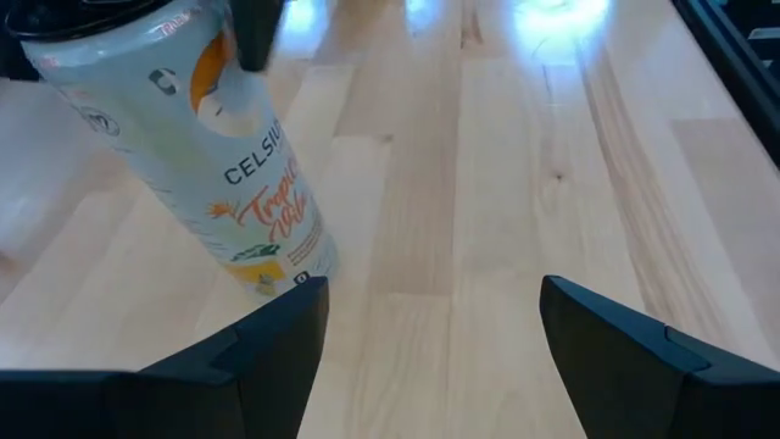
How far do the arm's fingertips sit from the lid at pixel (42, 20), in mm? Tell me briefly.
The lid at pixel (42, 20) sits 127mm from the gripper's fingertips.
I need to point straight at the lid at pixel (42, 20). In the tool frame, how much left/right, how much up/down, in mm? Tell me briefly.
It's 104mm left and 71mm up.
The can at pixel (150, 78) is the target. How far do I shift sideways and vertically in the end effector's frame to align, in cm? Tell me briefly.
Shift 7.9cm left and 5.6cm up.
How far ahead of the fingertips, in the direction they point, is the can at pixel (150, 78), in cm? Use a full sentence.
The fingertips would come level with the can at pixel (150, 78) after a forward move of 2.1cm.
